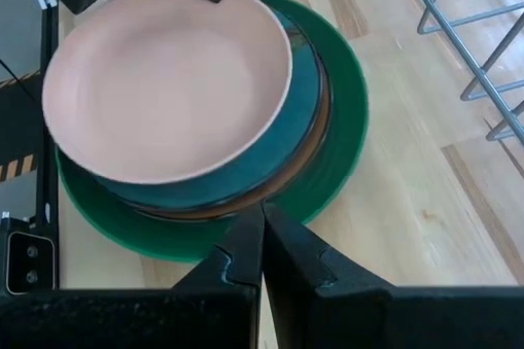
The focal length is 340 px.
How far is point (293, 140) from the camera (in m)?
0.24
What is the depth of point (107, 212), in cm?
24.2
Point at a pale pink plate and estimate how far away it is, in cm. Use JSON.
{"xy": [169, 72], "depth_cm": 29.3}
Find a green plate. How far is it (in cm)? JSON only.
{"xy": [169, 240], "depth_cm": 22.9}
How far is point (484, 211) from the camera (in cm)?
24.1
